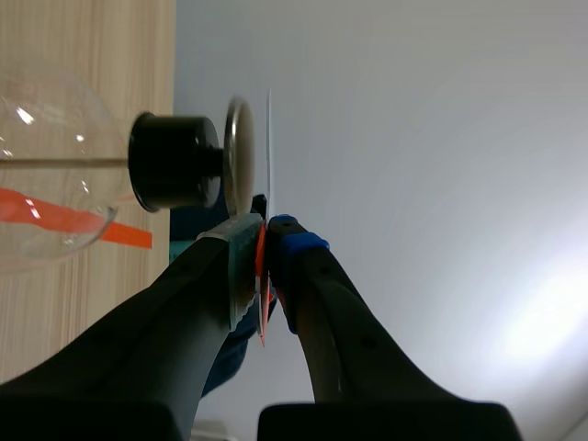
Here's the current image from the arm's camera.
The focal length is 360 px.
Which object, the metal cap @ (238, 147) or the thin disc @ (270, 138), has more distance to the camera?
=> The thin disc
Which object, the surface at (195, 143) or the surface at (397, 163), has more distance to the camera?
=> The surface at (397, 163)
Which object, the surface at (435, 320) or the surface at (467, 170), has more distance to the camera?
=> The surface at (435, 320)
